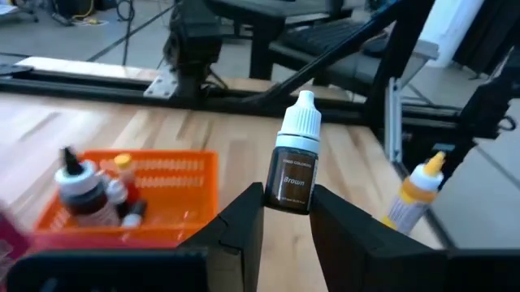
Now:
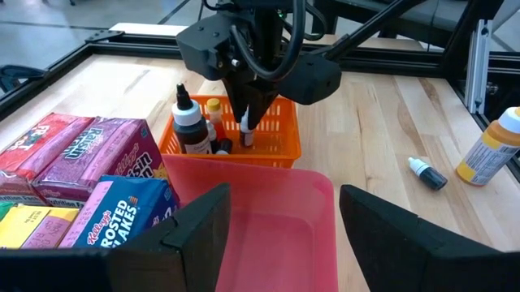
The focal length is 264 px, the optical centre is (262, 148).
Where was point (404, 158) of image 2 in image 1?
hidden
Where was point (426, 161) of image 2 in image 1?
hidden
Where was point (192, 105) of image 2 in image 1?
[83, 171]
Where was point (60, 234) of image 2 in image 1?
out of view
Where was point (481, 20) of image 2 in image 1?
[392, 78]
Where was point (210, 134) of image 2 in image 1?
[114, 198]
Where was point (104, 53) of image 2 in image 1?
[4, 91]
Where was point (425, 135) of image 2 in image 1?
[352, 186]
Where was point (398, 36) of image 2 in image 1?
[330, 85]
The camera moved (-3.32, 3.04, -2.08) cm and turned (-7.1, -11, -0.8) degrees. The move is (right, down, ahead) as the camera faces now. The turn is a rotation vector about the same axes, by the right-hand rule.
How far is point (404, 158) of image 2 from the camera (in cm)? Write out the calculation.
Match in image 1: hidden, so can't triangulate
Depth ~ 34.7 cm
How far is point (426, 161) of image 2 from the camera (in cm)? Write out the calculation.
Match in image 1: hidden, so can't triangulate
Depth ~ 34.4 cm
